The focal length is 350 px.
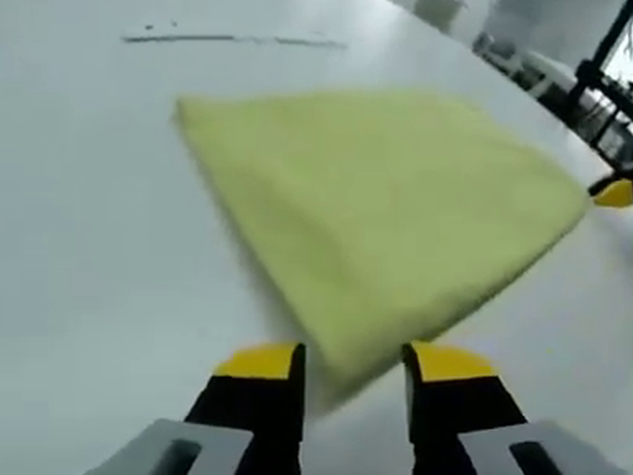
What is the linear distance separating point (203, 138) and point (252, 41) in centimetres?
20.6

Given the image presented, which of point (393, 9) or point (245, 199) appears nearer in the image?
point (245, 199)

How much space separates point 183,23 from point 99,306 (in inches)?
13.99

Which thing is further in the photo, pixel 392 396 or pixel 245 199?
pixel 245 199

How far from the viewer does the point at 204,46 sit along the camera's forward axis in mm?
311

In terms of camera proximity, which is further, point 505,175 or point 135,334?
point 505,175

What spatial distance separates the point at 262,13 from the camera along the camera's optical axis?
42.8cm

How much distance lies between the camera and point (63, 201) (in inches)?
6.03

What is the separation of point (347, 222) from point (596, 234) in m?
0.30

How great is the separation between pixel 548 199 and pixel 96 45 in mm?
493

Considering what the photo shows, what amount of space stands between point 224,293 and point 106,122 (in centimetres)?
15.2

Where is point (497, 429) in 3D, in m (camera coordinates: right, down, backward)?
(0.038, 0.044, -0.061)

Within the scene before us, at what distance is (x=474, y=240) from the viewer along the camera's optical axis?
0.725 ft

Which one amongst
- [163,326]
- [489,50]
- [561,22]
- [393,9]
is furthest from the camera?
[561,22]

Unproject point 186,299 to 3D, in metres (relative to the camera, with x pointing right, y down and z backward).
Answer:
(-0.057, 0.028, -0.145)

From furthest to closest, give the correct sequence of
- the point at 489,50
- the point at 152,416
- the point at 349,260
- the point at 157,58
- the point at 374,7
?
the point at 489,50
the point at 374,7
the point at 157,58
the point at 349,260
the point at 152,416

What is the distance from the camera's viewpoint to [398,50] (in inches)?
18.84

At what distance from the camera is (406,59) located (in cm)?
45.8

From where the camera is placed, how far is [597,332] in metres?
0.19

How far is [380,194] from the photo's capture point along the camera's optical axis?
8.77 inches

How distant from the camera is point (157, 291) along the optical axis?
0.14m

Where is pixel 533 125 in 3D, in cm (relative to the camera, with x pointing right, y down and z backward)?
(34.3, -17.2, -45.5)

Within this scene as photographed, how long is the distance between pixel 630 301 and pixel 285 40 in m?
0.48
